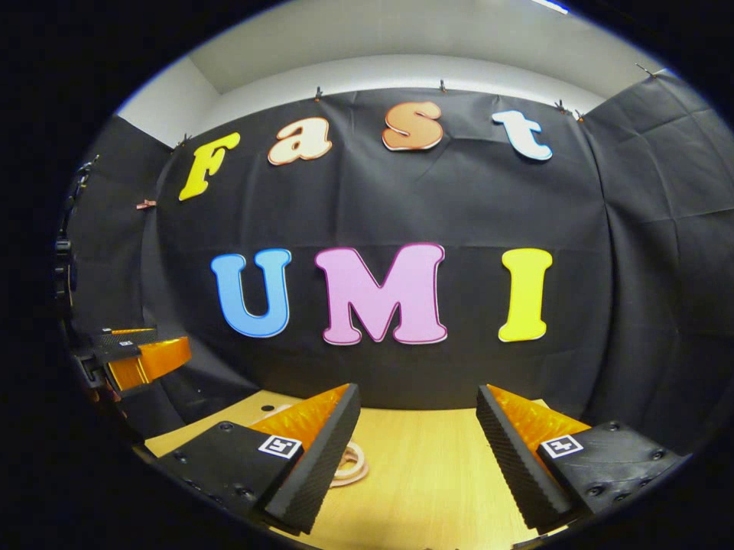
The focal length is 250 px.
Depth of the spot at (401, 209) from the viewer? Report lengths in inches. The spot at (401, 209) sits about 25 inches away.
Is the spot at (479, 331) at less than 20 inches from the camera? no
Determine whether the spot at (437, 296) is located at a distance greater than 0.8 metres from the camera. no
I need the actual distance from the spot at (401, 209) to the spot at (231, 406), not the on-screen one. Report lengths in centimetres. roughly 103 centimetres
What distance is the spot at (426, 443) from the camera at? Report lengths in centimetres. Close to 52 centimetres.
